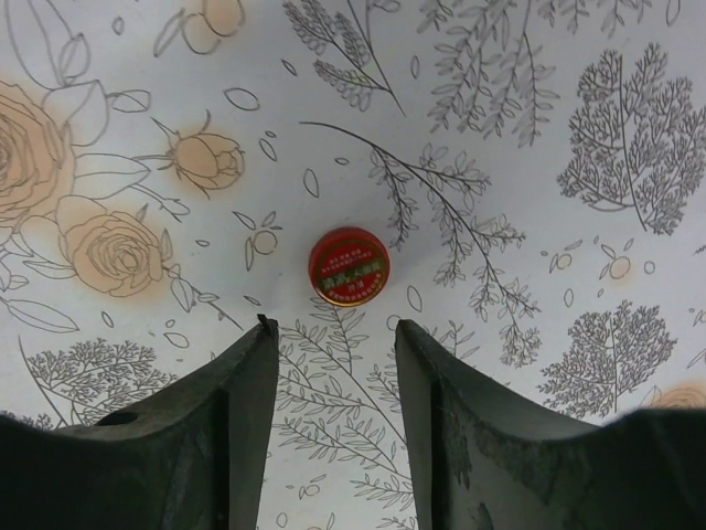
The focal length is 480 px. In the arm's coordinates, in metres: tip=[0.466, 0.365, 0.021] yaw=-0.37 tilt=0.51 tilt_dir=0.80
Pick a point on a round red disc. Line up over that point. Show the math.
Round red disc: pixel (349, 262)
Going straight down, the gripper lands at: (326, 306)
Gap right in the image ≈ 0.005 m
Gap up in the image ≈ 0.019 m
Image right, in the arm's axes = (cos(yaw), sin(yaw)) = (cos(-0.37), sin(-0.37)) = (0.932, -0.362)
Image up, in the arm's axes = (-sin(yaw), cos(yaw)) = (0.362, 0.932)
Move = gap right × image right + gap up × image up = 0.005 × (0.932, -0.362) + 0.019 × (0.362, 0.932) = (0.012, 0.016) m
Target = tip + move = (0.466, 0.365) + (0.012, 0.016) = (0.478, 0.381) m
Distance to move = √(0.012² + 0.016²) = 0.02000 m
Lined up to begin with (within 0.02 m)? 0.02000 ≥ 0.02, so no
